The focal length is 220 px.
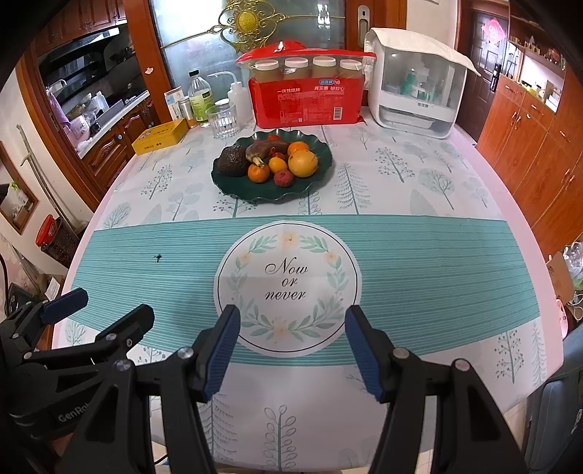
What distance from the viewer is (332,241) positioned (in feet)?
1.079

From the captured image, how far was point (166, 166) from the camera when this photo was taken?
489 mm

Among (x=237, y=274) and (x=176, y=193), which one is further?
(x=176, y=193)

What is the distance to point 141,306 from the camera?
12.0cm

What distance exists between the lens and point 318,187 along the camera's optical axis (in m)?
0.393

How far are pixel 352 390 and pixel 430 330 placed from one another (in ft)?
0.431

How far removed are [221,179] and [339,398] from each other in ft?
1.333

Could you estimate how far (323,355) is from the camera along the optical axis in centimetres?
24.4

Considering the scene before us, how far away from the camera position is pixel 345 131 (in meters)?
0.506

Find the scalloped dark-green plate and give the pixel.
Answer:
[236, 191]

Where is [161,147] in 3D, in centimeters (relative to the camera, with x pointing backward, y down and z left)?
(-55.5, -32.3, 40.9)

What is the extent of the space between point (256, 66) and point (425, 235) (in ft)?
1.644

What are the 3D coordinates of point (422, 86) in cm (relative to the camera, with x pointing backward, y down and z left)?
(-38.5, -42.5, -33.6)

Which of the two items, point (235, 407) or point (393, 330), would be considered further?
point (393, 330)

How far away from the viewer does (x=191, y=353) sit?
7.5cm

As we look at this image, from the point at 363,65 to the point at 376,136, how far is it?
0.197 metres

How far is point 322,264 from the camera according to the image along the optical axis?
1.016ft

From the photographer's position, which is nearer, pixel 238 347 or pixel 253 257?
pixel 238 347
